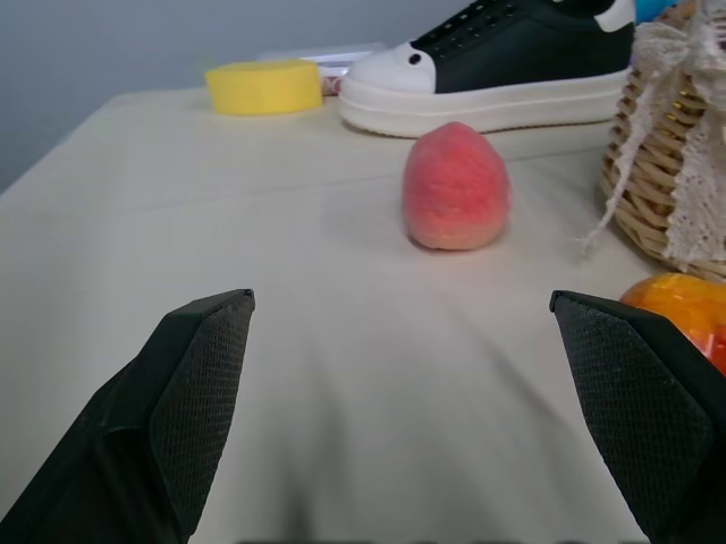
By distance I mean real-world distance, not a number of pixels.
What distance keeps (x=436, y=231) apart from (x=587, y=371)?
0.15 m

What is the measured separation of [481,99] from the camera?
381 millimetres

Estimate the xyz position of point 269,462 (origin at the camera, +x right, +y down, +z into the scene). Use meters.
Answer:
(-0.032, 0.065, 0.153)

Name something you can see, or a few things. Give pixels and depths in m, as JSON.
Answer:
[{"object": "peach", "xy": [456, 187], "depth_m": 0.224}, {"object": "mango", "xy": [680, 312], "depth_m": 0.150}]

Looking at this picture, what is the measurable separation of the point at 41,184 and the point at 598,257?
0.43 m

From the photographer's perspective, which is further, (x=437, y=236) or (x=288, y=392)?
(x=437, y=236)

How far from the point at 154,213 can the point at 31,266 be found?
81mm

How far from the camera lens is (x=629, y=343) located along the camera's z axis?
0.242ft

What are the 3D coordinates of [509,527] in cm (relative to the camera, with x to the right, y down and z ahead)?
(4.3, 7.4, 12.9)

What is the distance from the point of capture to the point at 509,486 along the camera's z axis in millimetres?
139

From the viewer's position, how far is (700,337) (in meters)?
0.14

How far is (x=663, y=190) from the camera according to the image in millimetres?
209

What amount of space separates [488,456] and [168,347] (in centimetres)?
11.8

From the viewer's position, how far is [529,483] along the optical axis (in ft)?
0.46

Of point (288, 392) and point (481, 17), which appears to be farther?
point (481, 17)

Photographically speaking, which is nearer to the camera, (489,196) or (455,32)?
(489,196)

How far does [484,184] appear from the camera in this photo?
226 millimetres

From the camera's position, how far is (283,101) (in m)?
0.50
